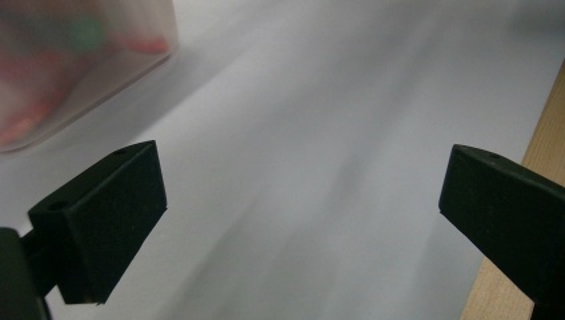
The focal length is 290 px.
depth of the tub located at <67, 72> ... 0.15 m.
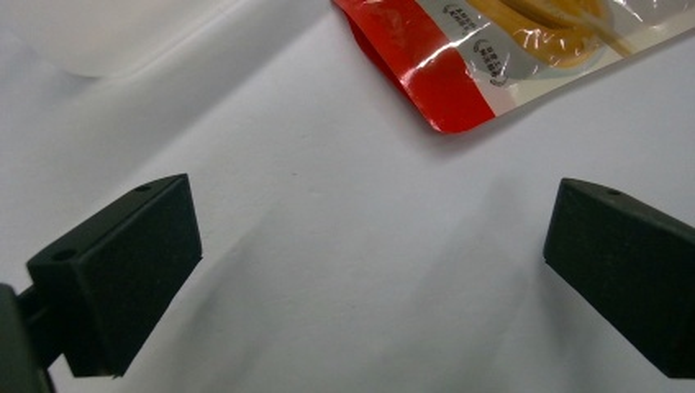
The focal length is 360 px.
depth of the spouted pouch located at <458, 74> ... 0.12 m.
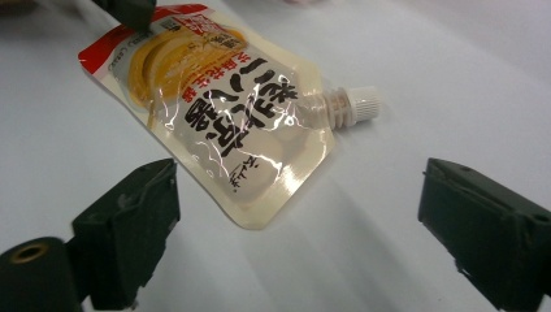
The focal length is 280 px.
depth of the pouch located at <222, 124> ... 0.14 m.
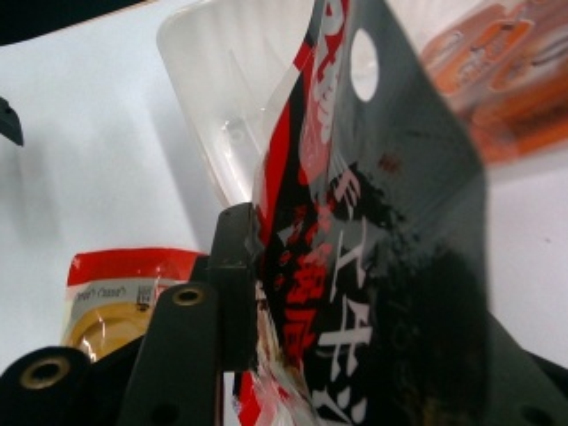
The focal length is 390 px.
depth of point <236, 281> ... 0.08 m.
